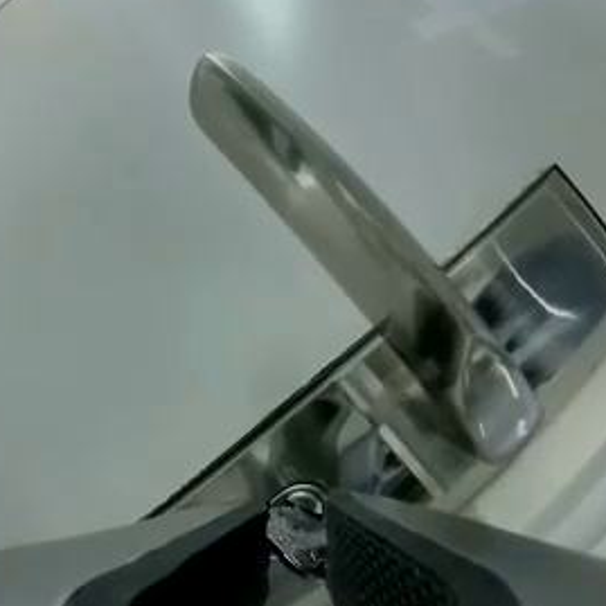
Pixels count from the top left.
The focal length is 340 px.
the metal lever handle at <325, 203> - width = 1.9 centimetres
